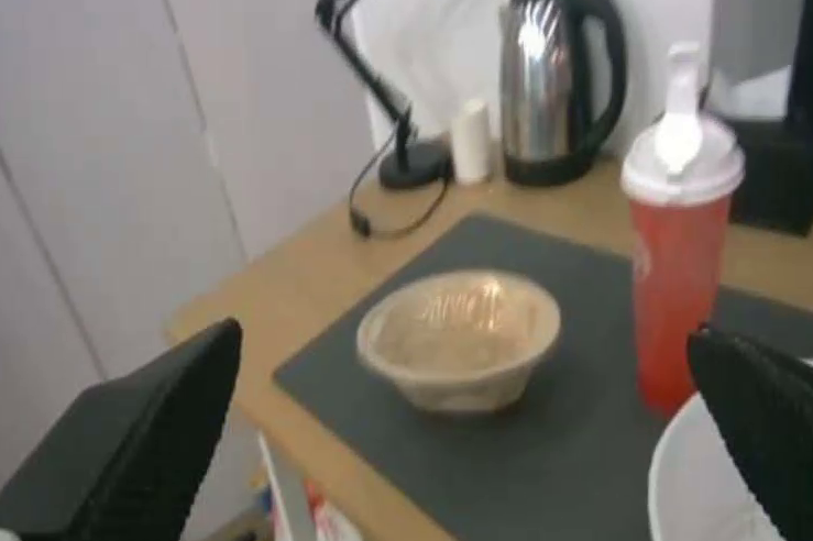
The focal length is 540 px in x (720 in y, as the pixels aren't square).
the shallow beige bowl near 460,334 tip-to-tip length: 0.20 m.
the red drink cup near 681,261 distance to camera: 0.43 m.
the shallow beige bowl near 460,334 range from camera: 0.60 m.
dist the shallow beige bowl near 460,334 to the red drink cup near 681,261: 0.24 m.
